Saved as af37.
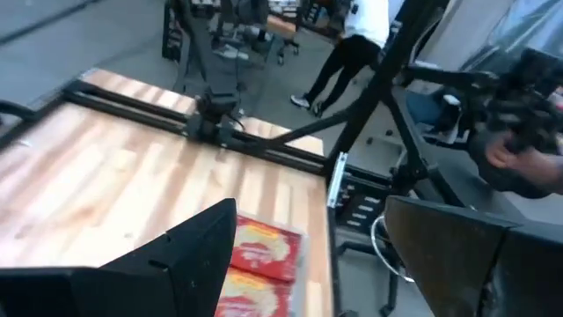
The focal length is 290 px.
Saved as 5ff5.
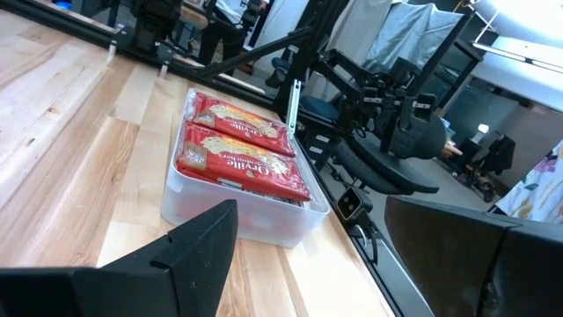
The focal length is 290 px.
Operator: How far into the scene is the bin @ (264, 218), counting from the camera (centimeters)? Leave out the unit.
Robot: 31.7
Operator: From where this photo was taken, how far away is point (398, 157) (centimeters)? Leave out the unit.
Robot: 144.8
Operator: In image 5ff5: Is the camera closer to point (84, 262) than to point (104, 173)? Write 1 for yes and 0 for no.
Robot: 1
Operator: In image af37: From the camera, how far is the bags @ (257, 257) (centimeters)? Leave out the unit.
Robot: 57.4
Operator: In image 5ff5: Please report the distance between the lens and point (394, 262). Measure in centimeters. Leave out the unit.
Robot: 43.5
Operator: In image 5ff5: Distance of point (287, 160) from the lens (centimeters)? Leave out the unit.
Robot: 38.0
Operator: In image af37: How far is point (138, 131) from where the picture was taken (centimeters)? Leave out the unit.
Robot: 77.5
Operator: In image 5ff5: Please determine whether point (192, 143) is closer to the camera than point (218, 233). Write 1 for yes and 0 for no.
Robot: 0
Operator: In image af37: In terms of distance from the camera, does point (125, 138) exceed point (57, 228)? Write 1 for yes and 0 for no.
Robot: 1
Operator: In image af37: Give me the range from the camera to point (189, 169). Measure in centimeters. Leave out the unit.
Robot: 73.7
